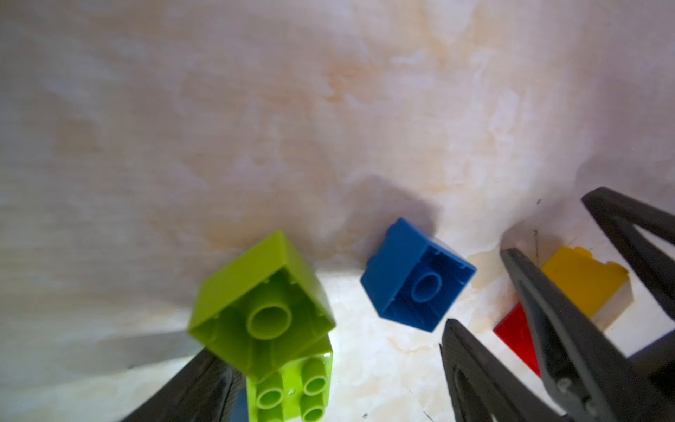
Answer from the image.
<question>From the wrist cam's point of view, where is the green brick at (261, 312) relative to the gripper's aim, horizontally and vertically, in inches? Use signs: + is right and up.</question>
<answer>-1.0, +1.0</answer>
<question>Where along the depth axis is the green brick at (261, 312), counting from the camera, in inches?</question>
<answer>2.9</answer>
